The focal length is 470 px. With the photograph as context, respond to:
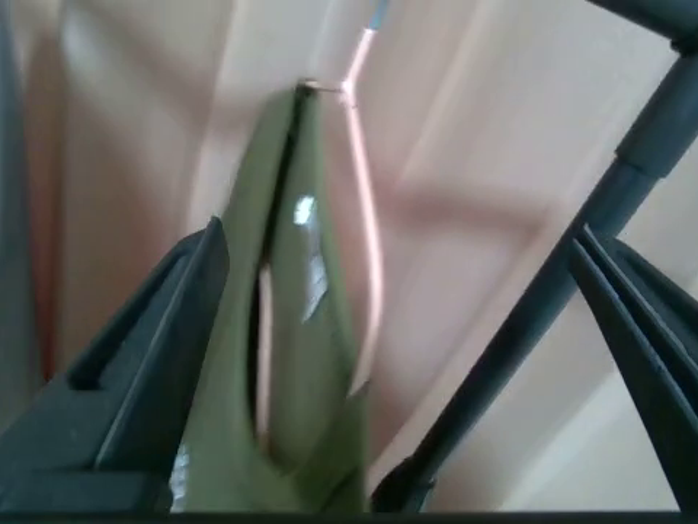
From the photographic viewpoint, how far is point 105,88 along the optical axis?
34.6 centimetres

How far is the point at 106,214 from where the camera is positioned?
41.2 centimetres

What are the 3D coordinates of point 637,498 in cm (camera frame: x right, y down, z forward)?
(35.1, 28.7, 55.4)

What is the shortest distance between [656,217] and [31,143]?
0.497 meters

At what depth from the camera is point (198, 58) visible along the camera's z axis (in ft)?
1.060

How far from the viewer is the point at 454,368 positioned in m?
0.481

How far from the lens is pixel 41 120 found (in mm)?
367

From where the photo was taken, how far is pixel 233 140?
35.7 centimetres

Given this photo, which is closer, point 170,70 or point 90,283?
point 170,70

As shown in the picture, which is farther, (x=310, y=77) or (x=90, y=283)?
(x=90, y=283)

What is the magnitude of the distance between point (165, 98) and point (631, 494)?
655mm

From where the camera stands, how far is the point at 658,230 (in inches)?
14.32

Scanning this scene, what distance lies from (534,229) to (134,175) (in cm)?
32.5

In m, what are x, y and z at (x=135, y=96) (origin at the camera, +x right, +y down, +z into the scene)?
(-0.154, -0.120, 0.346)

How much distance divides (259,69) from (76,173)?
7.33 inches

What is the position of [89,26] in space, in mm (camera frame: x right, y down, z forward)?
(-175, -158, 321)

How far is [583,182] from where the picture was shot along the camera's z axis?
34.1cm

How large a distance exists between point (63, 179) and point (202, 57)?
171 millimetres

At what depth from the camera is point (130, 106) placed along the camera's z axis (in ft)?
1.154

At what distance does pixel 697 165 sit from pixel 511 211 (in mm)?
133

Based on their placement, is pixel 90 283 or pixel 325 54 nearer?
pixel 325 54
